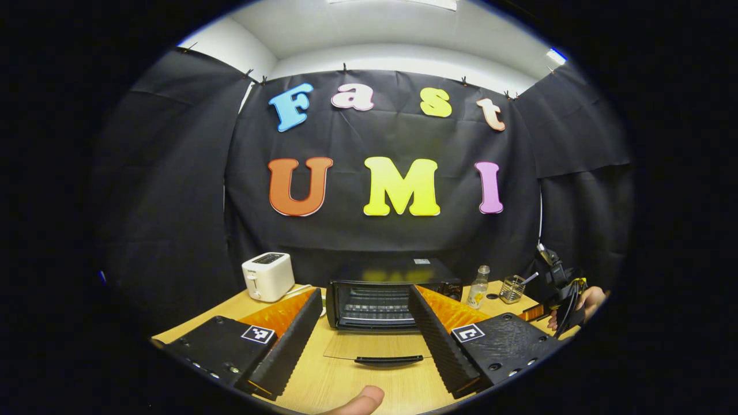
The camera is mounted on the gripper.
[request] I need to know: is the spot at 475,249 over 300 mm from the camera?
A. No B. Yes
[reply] B
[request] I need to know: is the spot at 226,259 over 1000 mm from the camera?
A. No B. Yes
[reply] A
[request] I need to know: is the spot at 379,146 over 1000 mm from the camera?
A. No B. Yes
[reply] A
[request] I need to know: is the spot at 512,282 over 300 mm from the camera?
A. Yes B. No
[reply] A
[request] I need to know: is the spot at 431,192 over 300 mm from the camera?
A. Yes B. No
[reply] A
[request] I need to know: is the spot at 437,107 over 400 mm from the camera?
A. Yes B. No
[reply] A
